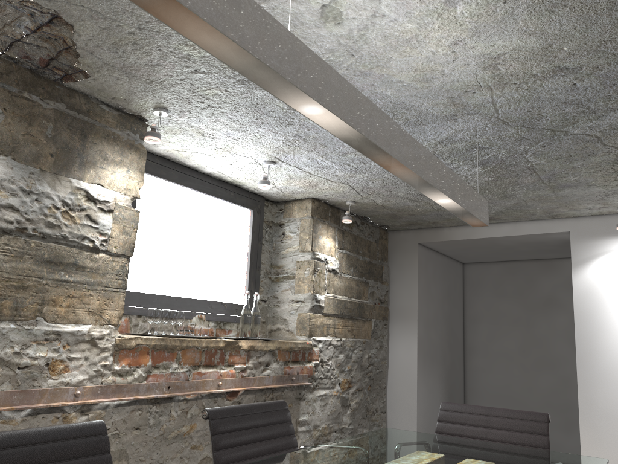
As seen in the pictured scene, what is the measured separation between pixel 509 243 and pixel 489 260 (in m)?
1.00

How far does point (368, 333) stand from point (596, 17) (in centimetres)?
335

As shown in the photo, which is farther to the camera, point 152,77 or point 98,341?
point 98,341

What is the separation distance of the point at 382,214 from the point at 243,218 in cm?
126

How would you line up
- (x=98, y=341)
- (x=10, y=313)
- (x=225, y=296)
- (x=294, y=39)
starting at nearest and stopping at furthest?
(x=294, y=39) < (x=10, y=313) < (x=98, y=341) < (x=225, y=296)

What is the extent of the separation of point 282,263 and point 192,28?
324 centimetres

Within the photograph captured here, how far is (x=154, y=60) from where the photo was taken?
213 centimetres

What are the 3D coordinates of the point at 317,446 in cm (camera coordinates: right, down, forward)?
(3, 79, 197)

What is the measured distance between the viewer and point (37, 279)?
2.21 m

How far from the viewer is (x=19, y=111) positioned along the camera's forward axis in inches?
86.5

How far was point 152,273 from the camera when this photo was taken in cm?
321

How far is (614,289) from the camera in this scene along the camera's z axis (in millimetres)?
4072

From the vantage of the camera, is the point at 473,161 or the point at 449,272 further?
the point at 449,272

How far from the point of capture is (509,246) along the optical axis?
16.6 ft

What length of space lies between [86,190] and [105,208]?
0.13 m

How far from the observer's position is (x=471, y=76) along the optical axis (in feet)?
6.99

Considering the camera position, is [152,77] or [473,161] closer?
[152,77]

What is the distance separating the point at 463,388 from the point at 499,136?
3.85 metres

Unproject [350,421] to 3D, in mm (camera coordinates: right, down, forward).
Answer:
(329, 1508, 4264)

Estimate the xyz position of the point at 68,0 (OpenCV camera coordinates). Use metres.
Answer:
(-0.79, -0.76, 1.76)

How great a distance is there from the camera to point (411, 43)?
1922 mm

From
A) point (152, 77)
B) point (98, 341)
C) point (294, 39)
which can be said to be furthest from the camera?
point (98, 341)

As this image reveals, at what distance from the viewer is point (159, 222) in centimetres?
328
